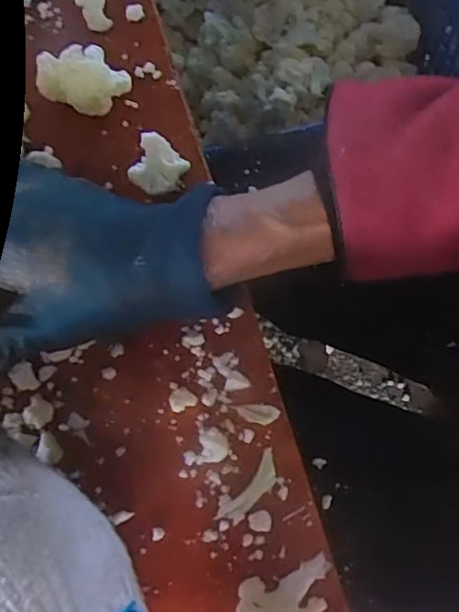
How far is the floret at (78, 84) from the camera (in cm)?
33.6
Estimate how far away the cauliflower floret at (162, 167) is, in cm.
32.6
